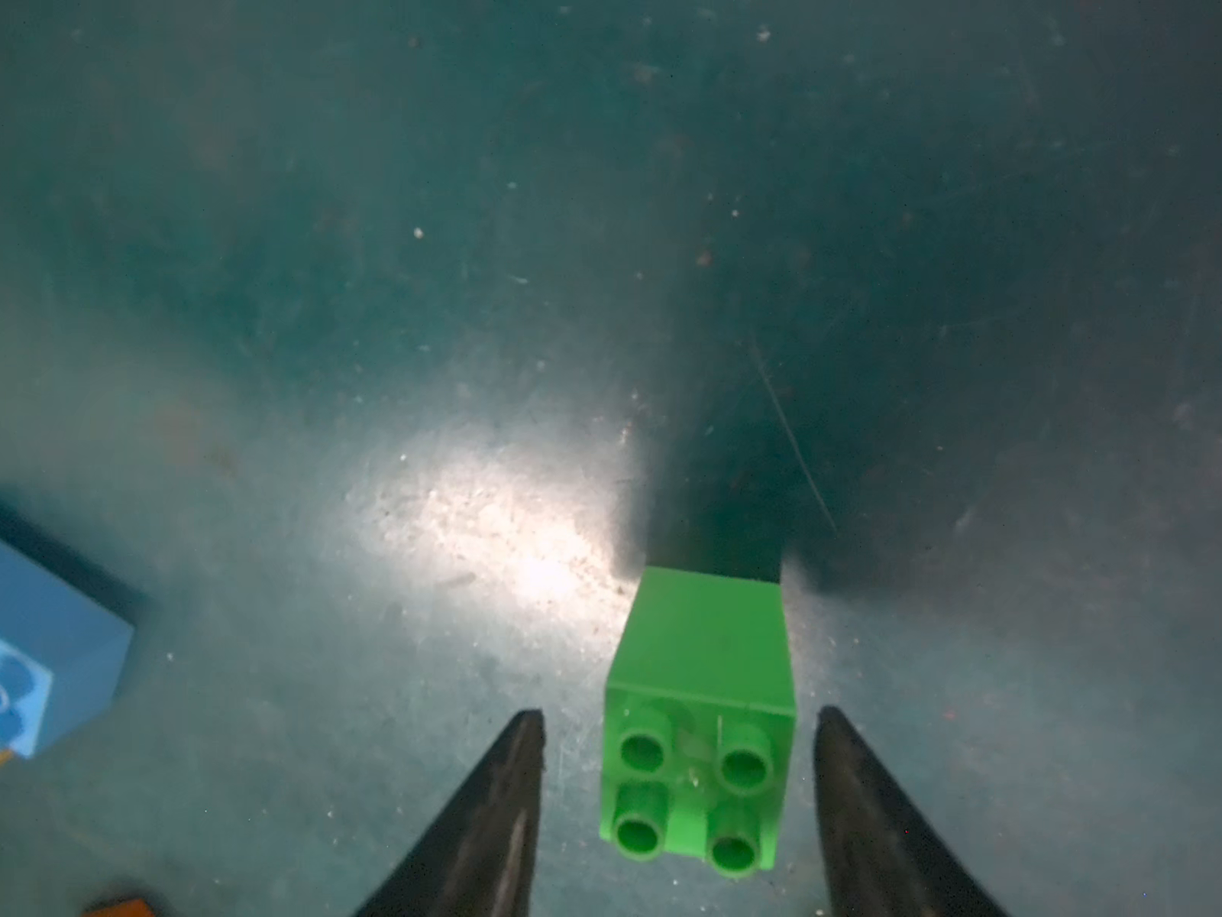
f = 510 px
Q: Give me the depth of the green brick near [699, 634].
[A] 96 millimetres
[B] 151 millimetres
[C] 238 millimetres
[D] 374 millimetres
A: A
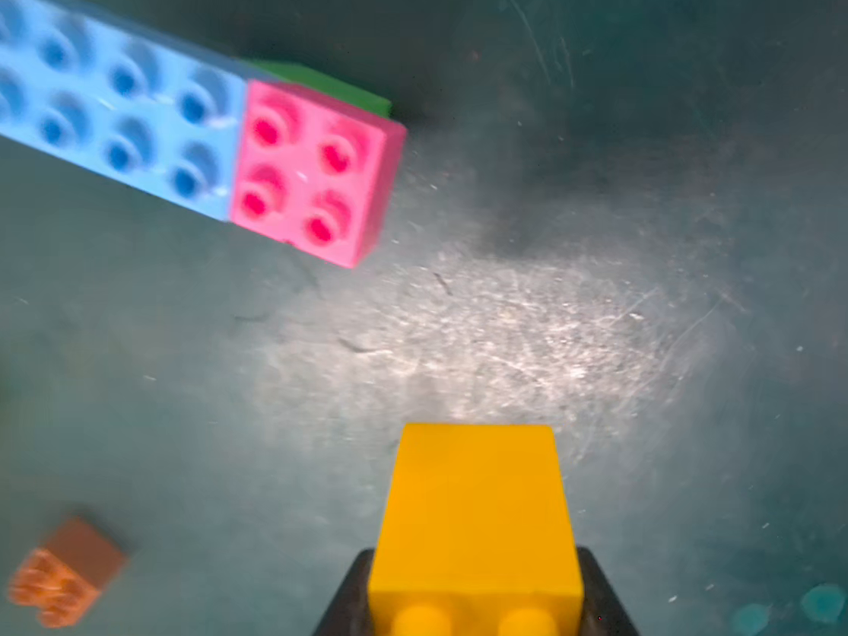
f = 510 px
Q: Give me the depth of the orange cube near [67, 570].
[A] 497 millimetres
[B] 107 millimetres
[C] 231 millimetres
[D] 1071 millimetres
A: C
